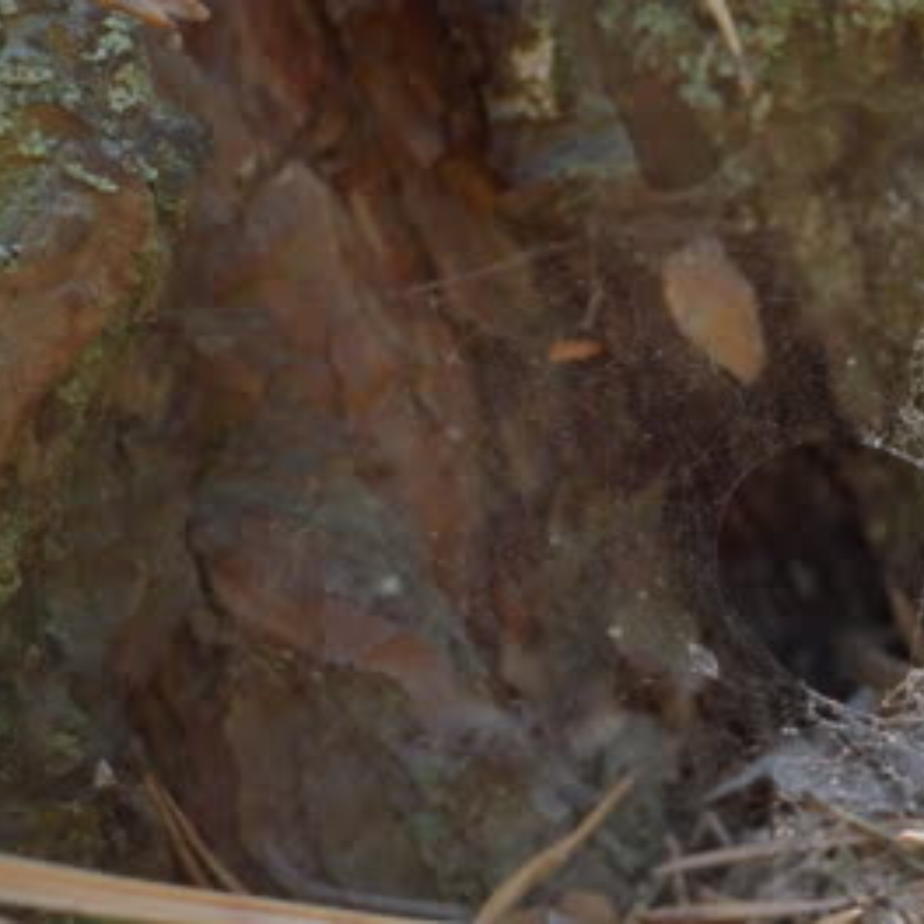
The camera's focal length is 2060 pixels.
Not the length, the width: how wide is the wood chip at (715, 306) (mm)? Say it as you would aloud. eight millimetres
How long would the wood chip at (715, 306) be if I held it up to a ruler (mm)? Say it as you would aloud. fourteen millimetres
Please report the distance between the lens and the wood chip at (715, 306). [mm] Say it as you would aloud. one hundred ninety millimetres
